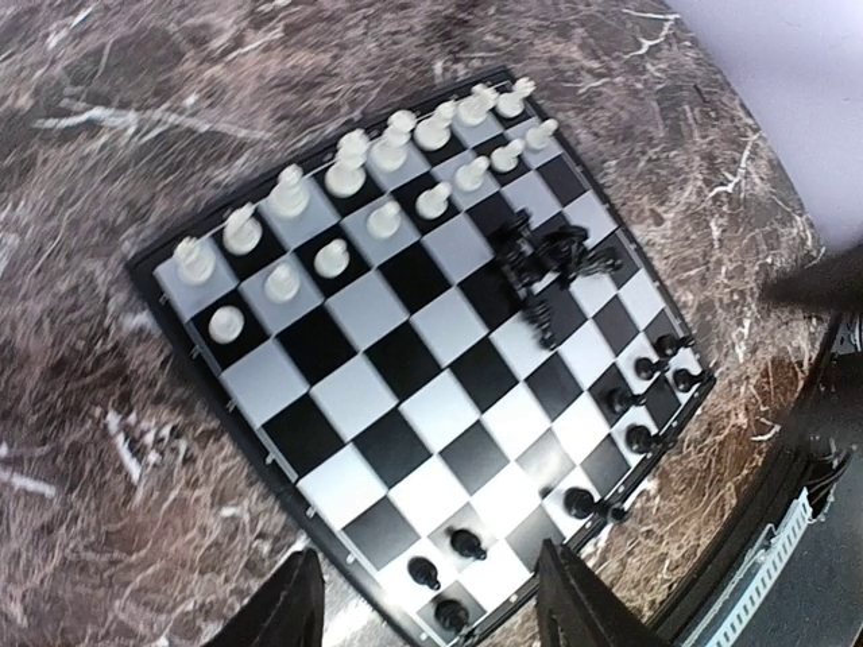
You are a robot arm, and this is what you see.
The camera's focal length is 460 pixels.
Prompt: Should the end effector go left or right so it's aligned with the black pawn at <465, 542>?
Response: Right

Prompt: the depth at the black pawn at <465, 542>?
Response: 221 millimeters

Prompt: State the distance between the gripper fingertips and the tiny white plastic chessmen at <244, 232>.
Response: 177 millimeters

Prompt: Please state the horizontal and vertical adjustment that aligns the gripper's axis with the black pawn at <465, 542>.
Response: Right 21 millimeters and down 106 millimeters

